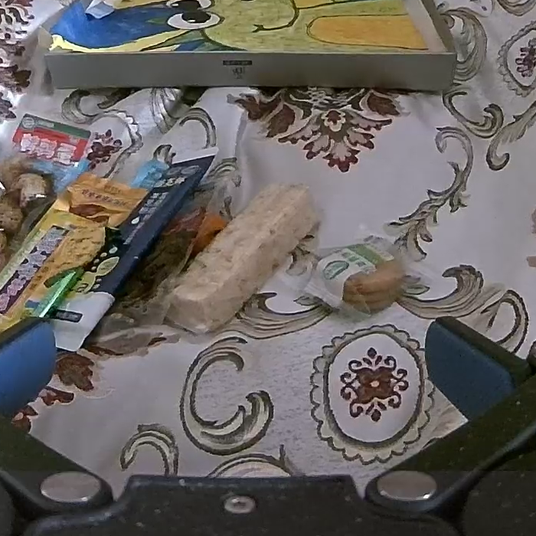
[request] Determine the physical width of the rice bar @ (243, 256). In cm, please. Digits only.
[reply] 4.1
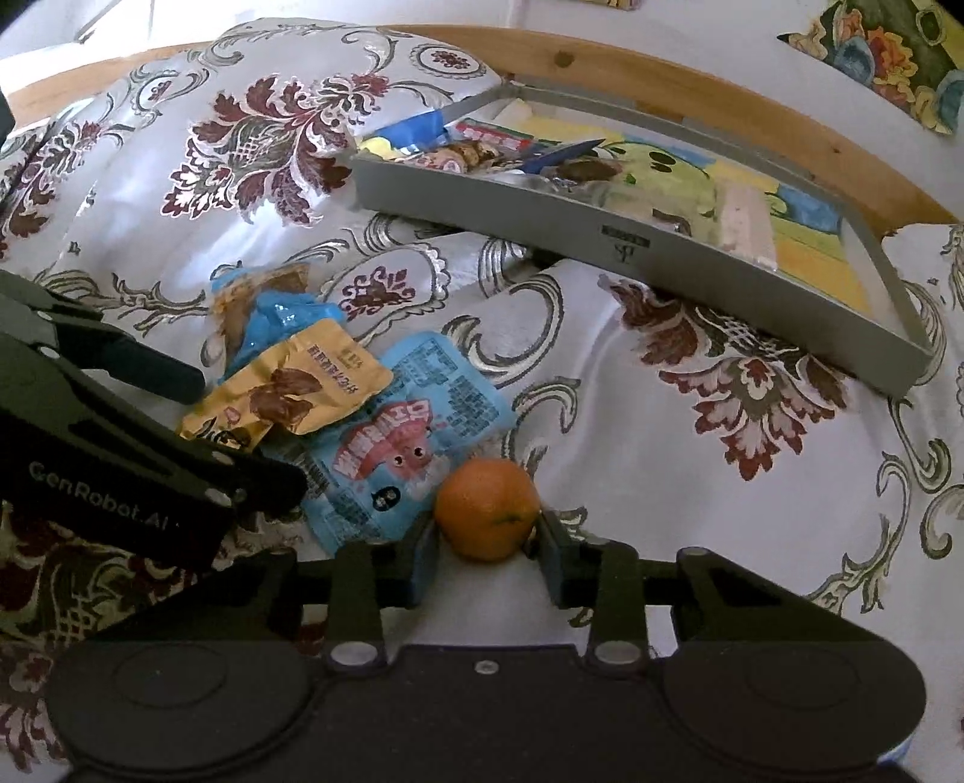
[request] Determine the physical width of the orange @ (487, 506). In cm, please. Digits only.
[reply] 3.5
